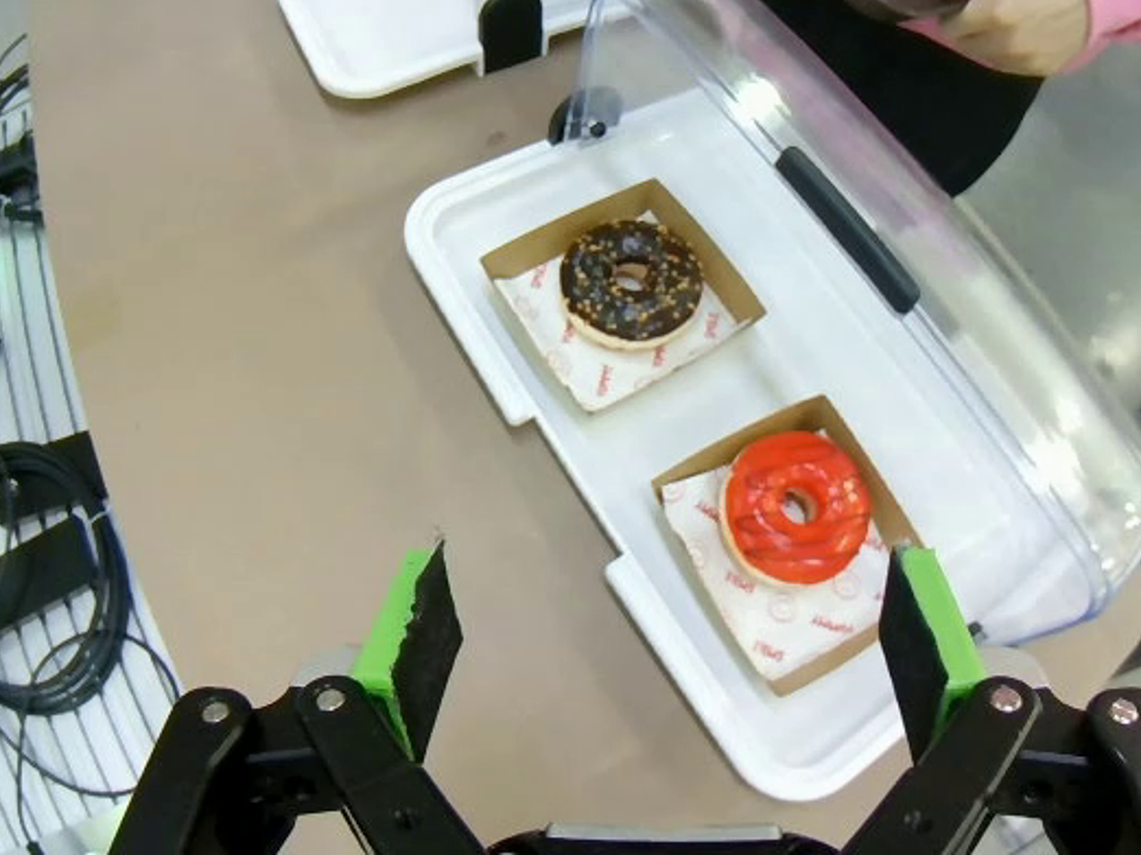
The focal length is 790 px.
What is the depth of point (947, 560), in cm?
48.4
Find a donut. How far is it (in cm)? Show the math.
Pixel: (785, 473)
Endpoints: (795, 431), (795, 582)
Span in the image = 582 - 431 = 151 px
Physical span ≈ 9.0 cm
Distance = focal length * physical span / span in the image = 790 * 9.0 / 151 = 47.1 cm
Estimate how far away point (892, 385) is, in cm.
53.7
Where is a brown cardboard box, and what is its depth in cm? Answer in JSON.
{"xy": [814, 416], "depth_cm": 48.7}
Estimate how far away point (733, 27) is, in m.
0.418
